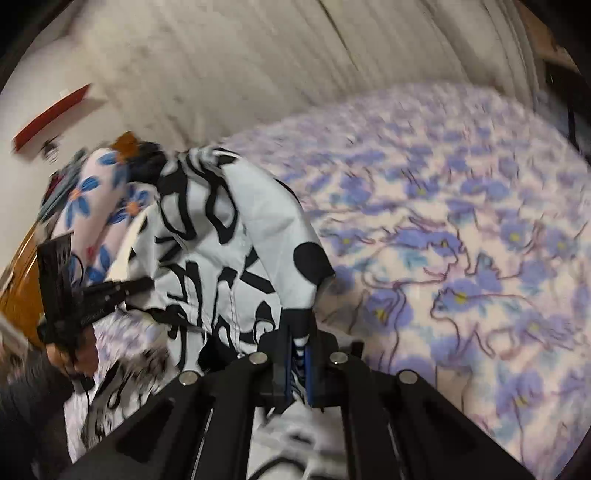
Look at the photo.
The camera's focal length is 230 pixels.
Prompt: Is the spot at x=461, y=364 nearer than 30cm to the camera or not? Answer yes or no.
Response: Yes.

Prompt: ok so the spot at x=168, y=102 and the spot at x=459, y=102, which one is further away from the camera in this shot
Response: The spot at x=168, y=102.

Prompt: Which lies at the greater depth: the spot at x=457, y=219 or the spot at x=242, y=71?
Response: The spot at x=242, y=71.

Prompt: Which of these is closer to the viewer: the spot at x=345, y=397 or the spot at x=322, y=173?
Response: The spot at x=345, y=397.

